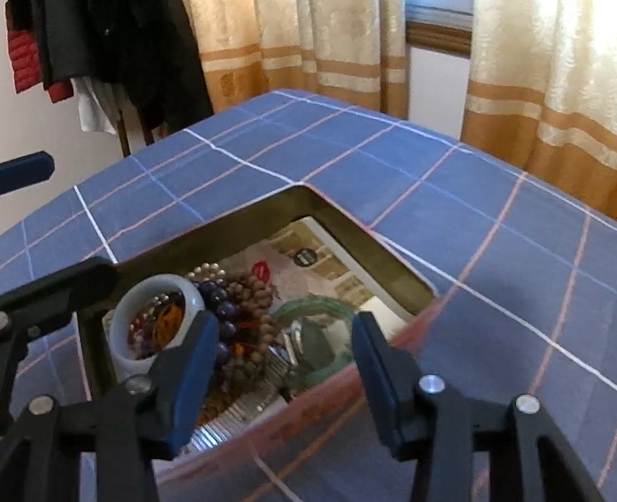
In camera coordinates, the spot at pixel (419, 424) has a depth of 7.0 cm.
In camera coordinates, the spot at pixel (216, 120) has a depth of 48.0 cm.
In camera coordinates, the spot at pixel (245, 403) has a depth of 18.5 cm.
